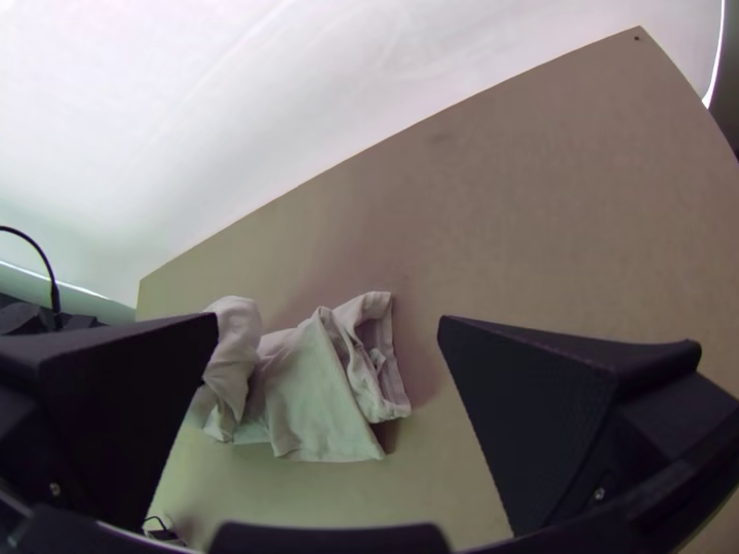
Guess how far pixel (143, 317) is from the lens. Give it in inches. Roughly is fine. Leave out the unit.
31
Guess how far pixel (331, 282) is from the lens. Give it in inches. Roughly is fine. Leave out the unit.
17
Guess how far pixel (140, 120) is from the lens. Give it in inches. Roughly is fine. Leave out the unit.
15
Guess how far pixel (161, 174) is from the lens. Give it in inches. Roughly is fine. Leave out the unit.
20
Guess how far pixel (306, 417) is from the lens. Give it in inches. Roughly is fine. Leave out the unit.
15
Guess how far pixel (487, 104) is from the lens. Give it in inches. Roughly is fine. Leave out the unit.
14
